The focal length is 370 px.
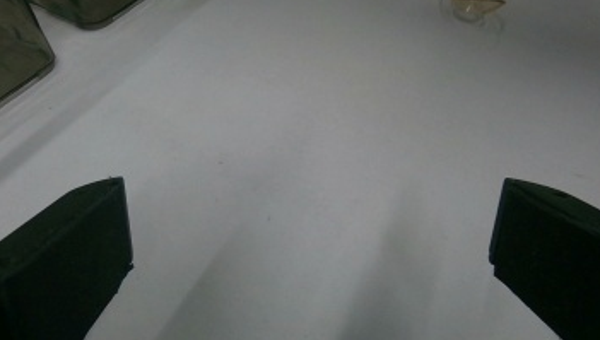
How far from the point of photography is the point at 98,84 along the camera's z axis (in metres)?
0.165

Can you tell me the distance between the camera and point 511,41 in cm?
21.9

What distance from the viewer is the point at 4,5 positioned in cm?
13.5

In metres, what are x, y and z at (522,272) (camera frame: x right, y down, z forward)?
(0.046, 0.021, 0.079)

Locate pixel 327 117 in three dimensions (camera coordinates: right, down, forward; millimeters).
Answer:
(12, -24, 169)

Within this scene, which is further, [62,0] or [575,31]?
[575,31]

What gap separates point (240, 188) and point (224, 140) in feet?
0.081

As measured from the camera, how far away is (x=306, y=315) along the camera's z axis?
0.390 feet

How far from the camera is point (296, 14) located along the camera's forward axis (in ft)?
0.695

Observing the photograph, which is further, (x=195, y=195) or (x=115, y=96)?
(x=115, y=96)

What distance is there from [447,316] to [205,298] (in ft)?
0.258

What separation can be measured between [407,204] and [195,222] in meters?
0.081

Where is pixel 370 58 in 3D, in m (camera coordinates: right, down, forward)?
(0.036, -0.058, 0.196)

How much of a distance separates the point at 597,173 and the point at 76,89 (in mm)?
233

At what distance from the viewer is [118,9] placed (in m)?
0.189

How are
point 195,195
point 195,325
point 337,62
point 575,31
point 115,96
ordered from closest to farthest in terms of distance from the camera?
1. point 195,325
2. point 195,195
3. point 115,96
4. point 337,62
5. point 575,31

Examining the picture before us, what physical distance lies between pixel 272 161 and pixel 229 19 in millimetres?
99

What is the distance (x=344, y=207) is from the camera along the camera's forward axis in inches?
5.63

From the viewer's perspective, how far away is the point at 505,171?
16.2 cm

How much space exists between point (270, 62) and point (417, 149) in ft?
0.271

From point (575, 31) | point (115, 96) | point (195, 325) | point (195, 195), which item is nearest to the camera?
point (195, 325)

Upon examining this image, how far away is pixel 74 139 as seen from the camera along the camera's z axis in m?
0.146

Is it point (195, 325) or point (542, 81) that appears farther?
point (542, 81)
